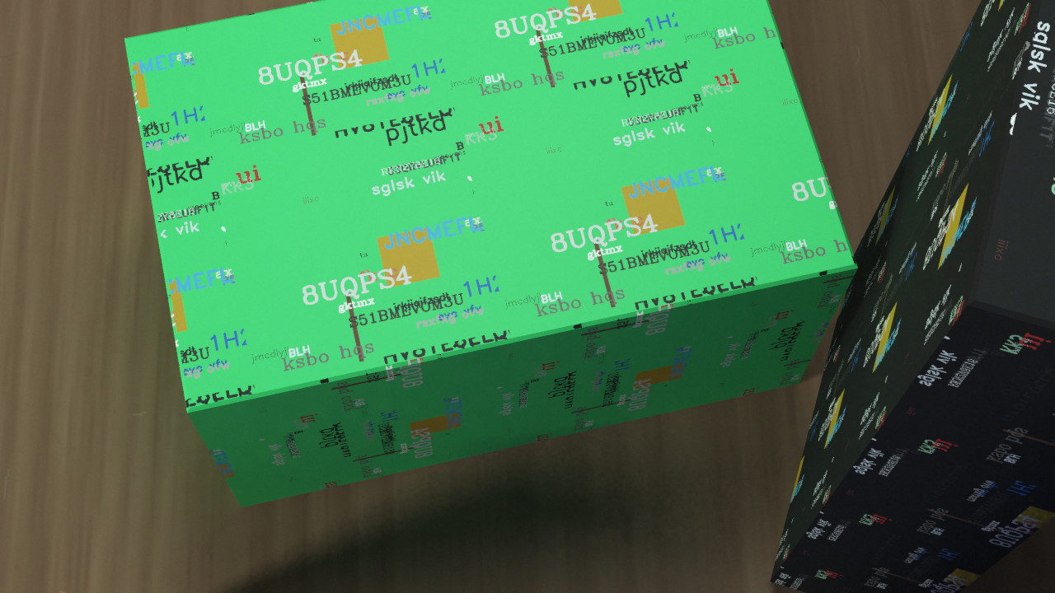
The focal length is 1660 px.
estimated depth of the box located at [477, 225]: 374 mm
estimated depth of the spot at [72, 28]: 486 mm
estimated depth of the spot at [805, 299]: 384 mm
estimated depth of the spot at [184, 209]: 375 mm
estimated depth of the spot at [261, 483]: 417 mm
